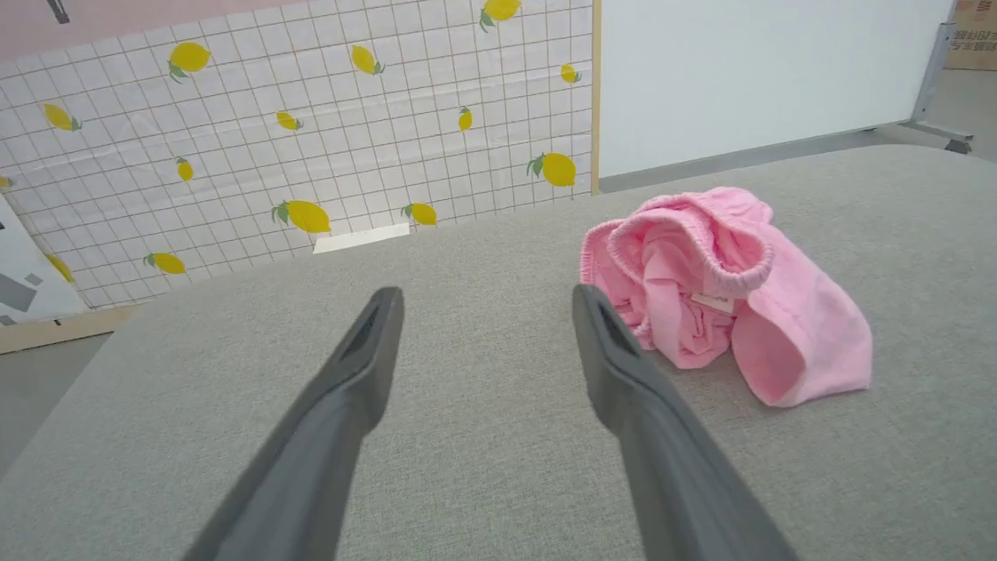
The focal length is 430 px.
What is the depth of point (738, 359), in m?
0.271
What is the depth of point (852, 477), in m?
0.223
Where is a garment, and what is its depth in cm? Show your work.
Position in the image: (709, 283)
Endpoints: (641, 206), (816, 397)
Span in pixels = sqrt((816 - 641)**2 + (397 - 206)**2) = 259 px
Physical span ~ 15.6 cm
Distance from the camera = focal length * physical span / span in pixels = 430 * 15.6 / 259 = 25.9 cm
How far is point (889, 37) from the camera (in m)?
1.198
